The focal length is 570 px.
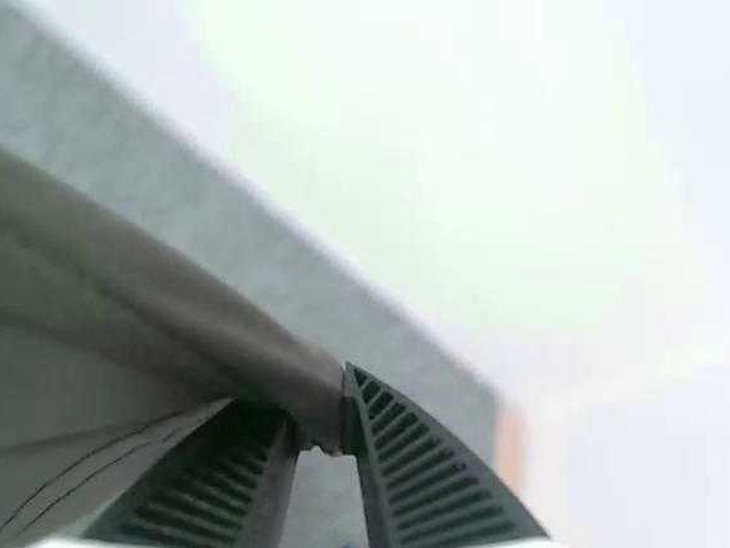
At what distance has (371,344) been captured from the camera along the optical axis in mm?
587

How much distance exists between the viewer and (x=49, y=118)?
0.45 meters

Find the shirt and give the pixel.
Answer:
(82, 361)

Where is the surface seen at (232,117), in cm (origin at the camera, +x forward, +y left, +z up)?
(49.6, 11.4, 13.5)

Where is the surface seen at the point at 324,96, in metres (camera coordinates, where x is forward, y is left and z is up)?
(0.459, 0.032, 0.142)

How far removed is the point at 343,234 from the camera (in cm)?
56.0

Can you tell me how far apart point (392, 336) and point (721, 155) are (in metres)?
0.34

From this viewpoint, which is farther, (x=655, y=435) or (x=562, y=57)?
(x=655, y=435)

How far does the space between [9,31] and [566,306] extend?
0.55 m

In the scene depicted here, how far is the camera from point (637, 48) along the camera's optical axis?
0.39m

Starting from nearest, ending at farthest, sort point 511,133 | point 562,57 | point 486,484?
point 486,484 → point 562,57 → point 511,133

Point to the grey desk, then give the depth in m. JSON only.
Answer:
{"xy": [209, 222], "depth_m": 0.514}

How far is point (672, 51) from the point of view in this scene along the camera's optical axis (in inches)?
15.12

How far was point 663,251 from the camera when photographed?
1.680ft

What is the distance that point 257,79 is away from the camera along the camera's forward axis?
46.8cm

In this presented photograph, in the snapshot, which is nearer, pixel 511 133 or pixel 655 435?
pixel 511 133

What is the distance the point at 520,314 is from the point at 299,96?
31.5 centimetres

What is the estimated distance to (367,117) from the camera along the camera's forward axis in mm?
463

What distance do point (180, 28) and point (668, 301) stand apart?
505 mm
